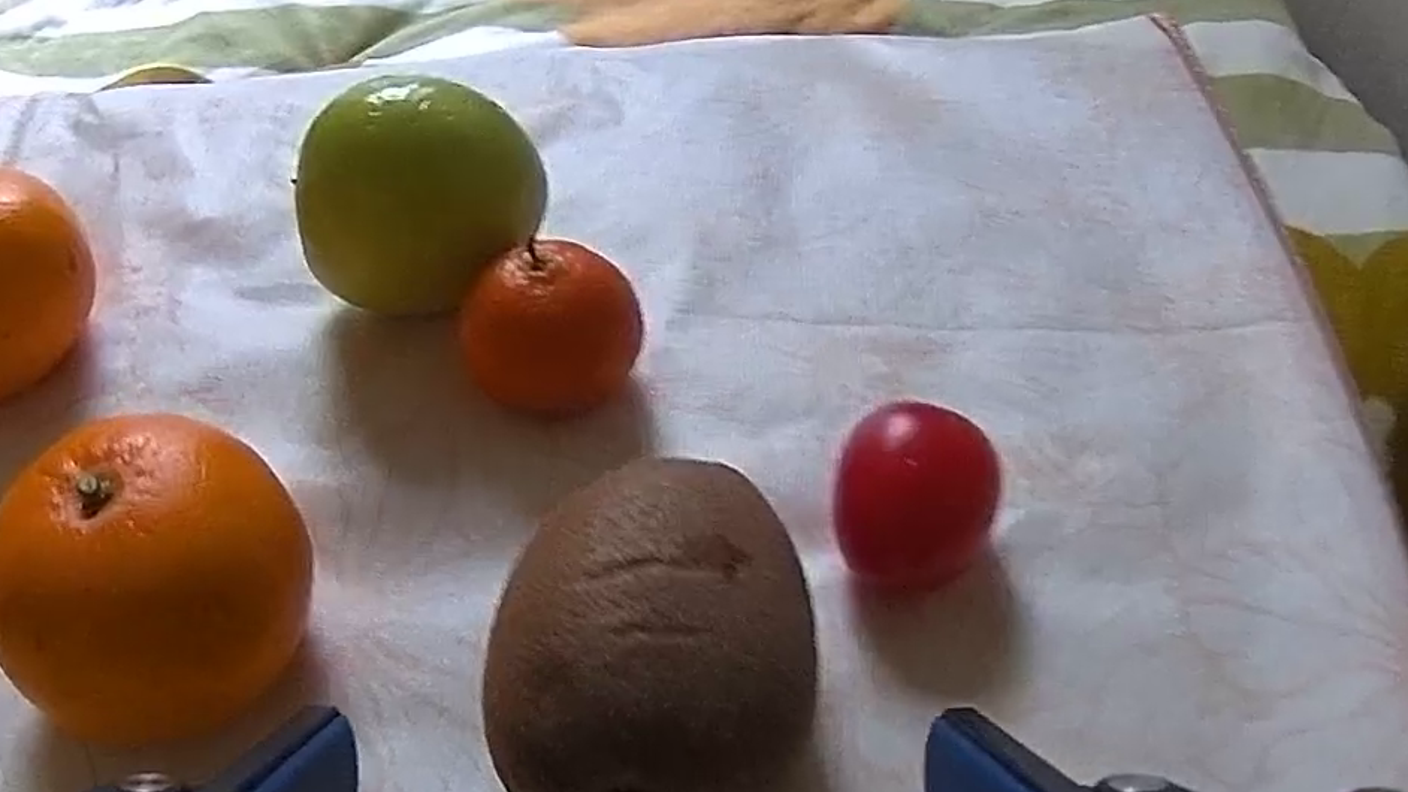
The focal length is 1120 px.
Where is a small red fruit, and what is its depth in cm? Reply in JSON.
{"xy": [915, 493], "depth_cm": 18.2}
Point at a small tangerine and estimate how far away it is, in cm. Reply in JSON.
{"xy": [553, 329], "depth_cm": 21.1}
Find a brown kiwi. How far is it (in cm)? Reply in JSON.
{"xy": [650, 650], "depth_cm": 14.9}
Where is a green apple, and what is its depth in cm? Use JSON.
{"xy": [419, 195], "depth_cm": 21.8}
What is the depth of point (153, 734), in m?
0.164
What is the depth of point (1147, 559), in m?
0.193
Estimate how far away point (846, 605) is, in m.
0.192
